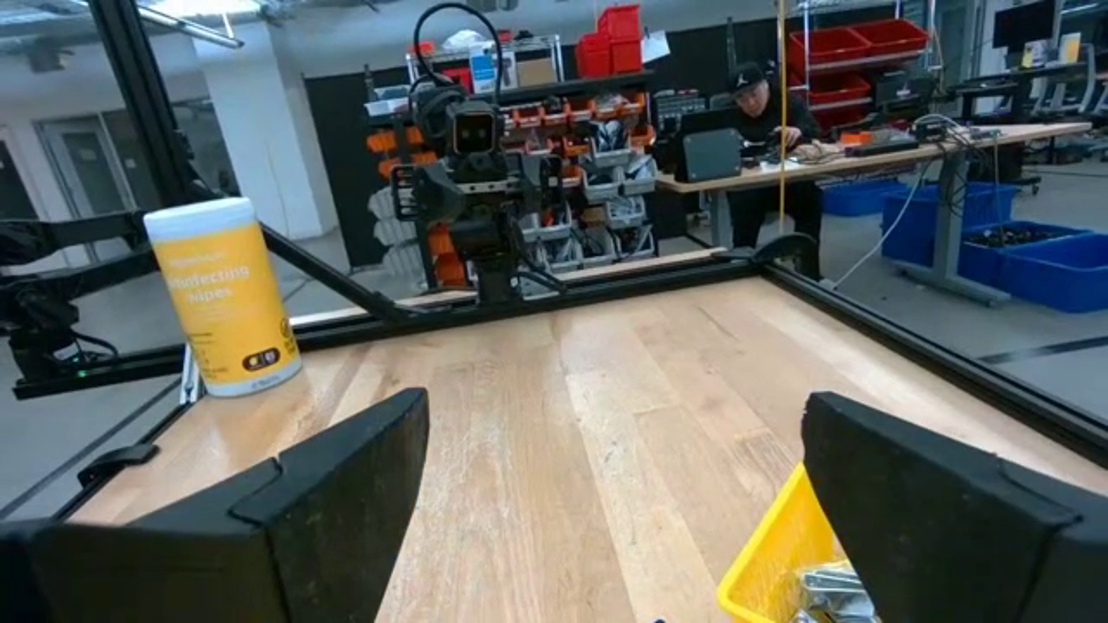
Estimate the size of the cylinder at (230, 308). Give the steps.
Real span ≈ 20.9 cm
Endpoints: (195, 205), (257, 389)
Span in the image = √((257 - 195)² + (389 - 205)²) = 194 px
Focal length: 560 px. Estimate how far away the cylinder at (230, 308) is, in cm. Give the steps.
Distance from the camera = focal length · real span / span in the image = 560 · 20.9 / 194 = 60.3 cm
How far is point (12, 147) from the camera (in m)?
4.575
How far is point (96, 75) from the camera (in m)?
4.581
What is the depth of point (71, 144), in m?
4.664
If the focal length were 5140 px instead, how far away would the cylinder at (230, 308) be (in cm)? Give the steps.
Distance from the camera = focal length · real span / span in the image = 5140 · 20.9 / 194 = 553.7 cm
